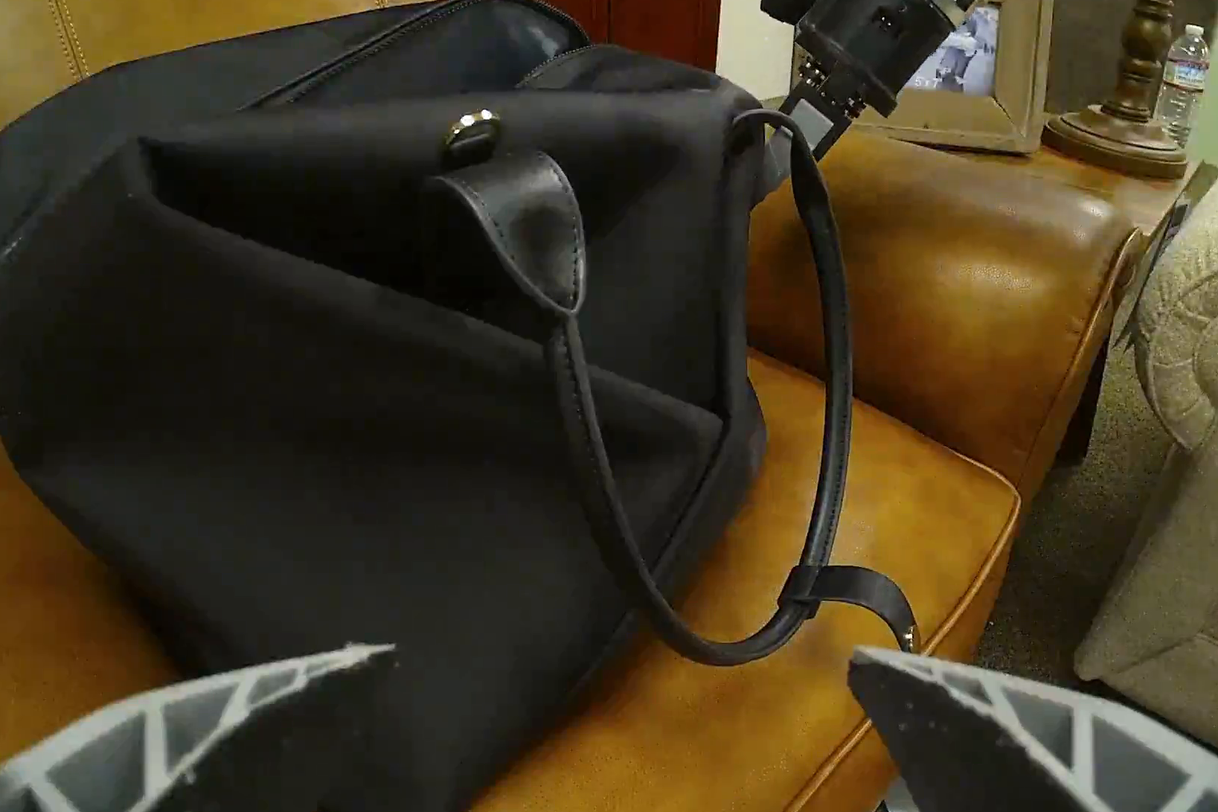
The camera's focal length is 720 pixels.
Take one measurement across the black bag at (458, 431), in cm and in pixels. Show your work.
True size ≈ 33.4 cm
Edge pixels: (297, 27), (569, 708)
Size in pixels = √((569 - 297)² + (708 - 27)²) = 733 px
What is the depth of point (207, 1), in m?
0.553
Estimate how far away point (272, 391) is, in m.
0.218
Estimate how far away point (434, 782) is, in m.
0.288
